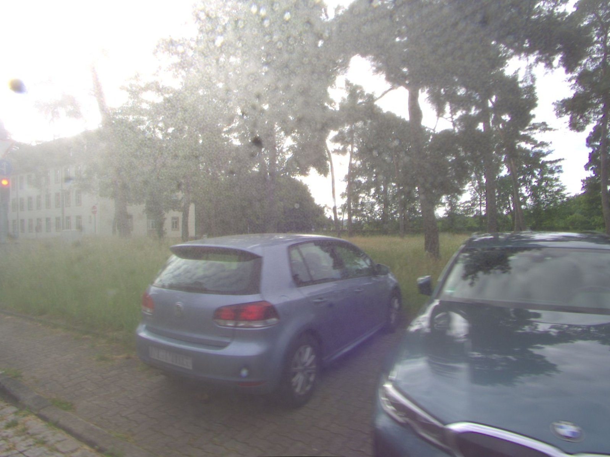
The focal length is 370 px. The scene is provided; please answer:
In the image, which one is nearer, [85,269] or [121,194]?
[85,269]

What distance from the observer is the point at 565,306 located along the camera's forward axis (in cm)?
340

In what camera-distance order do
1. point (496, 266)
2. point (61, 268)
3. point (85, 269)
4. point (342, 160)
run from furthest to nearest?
point (342, 160)
point (61, 268)
point (85, 269)
point (496, 266)

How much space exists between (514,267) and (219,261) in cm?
351

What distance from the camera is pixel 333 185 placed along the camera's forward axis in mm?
37796

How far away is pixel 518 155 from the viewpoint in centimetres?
1015

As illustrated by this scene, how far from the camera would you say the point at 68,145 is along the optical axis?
18.5 m

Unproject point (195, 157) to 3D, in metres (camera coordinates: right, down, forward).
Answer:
(-6.61, -4.11, 22.52)

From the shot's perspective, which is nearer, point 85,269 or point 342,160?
point 85,269

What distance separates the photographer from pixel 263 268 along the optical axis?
311cm

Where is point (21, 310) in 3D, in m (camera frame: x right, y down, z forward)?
(-5.02, 1.39, 6.53)

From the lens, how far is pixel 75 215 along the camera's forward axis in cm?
5392

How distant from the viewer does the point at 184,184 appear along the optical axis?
1220 inches

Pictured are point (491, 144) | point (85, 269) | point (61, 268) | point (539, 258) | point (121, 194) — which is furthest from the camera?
point (121, 194)

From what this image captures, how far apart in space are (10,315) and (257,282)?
6.01m

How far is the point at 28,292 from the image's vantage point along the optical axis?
6.75 metres

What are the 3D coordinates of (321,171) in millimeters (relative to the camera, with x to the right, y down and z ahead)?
(921, -3122, 21452)

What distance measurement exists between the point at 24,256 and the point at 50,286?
2.72 metres

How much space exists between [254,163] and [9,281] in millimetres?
15161

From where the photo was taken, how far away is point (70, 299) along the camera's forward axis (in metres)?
5.93

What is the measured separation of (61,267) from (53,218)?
60.5 metres

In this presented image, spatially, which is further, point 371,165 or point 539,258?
point 371,165

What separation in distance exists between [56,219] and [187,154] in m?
46.3
